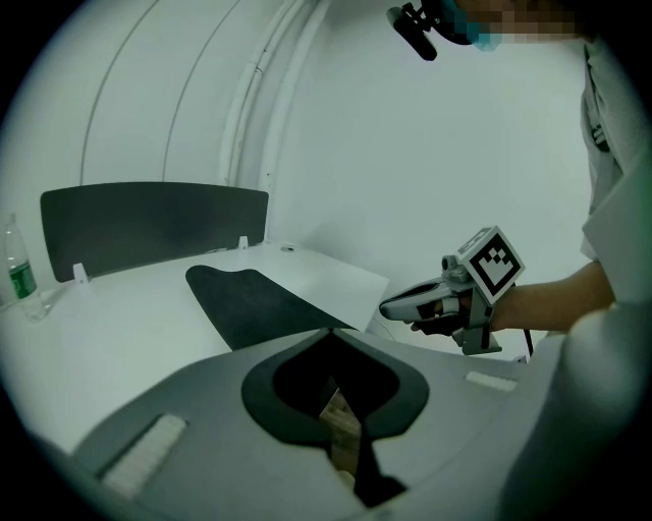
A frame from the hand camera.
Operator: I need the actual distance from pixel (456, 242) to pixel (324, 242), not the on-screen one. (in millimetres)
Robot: 601 millimetres
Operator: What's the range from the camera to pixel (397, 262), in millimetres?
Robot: 632 millimetres
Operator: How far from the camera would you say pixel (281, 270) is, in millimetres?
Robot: 517 millimetres
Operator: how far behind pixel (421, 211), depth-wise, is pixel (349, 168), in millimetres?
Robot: 97 millimetres
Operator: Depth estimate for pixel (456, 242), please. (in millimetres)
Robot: 506 millimetres
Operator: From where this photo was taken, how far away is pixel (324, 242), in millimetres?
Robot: 784 millimetres
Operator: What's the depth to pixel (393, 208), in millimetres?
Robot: 598 millimetres
